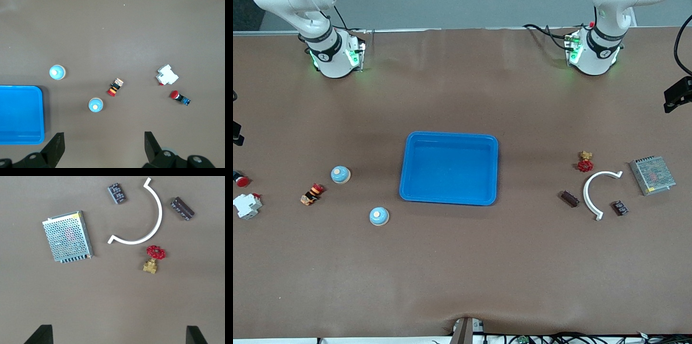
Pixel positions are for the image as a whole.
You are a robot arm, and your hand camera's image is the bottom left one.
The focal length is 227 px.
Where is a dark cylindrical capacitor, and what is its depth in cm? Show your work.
Pixel: (182, 207)
Opposite edges: (173, 199), (191, 217)
Span in pixels = sqrt((191 - 173)^2 + (217 - 199)^2) = 25 px
True span ≈ 6.4 cm
Depth = focal length * true span / span in pixels = 227 * 6.4 / 25 = 58.1 cm
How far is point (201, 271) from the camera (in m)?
0.631
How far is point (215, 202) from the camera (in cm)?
58.6
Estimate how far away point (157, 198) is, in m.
0.568
